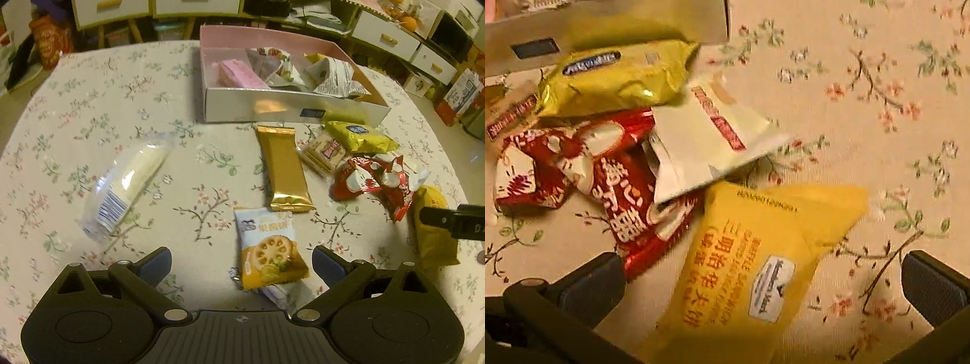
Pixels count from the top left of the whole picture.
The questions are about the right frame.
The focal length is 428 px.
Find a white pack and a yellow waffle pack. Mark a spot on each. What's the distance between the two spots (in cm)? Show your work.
White pack: pixel (708, 144), depth ≈ 19.1 cm
Yellow waffle pack: pixel (749, 276), depth ≈ 14.2 cm
Gap across the image ≈ 5.0 cm
Depth gap = 19.1 - 14.2 = 4.9 cm
Straight-line distance = √(gap across the image² + depth gap²) = √(5.0² + 4.9²) = 7.0 cm
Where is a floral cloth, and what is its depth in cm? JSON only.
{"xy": [910, 65], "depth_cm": 24.7}
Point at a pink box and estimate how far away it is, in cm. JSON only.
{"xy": [629, 27], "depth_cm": 24.0}
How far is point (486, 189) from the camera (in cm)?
20.9
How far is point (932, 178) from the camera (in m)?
0.207
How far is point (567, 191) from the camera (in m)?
0.207
